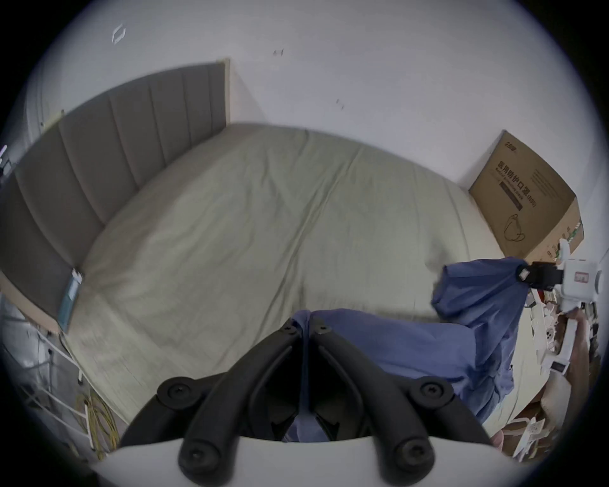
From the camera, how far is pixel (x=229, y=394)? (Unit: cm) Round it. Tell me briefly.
About 4 cm.

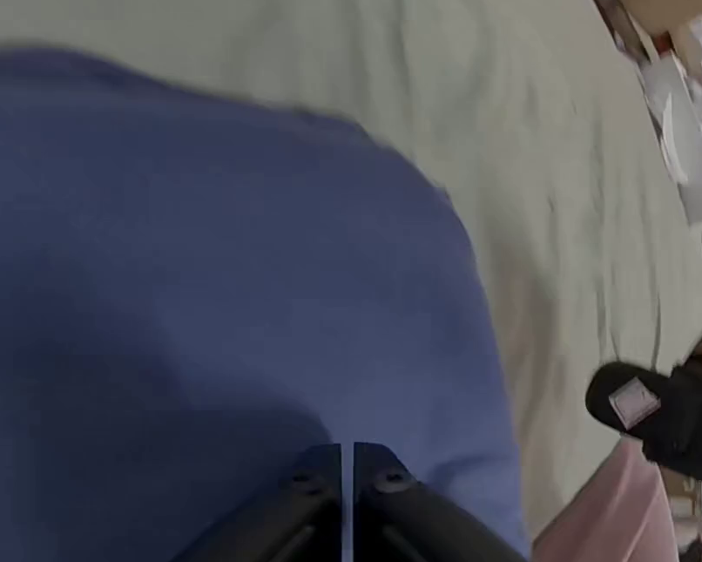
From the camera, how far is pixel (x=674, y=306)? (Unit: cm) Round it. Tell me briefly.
About 48 cm.

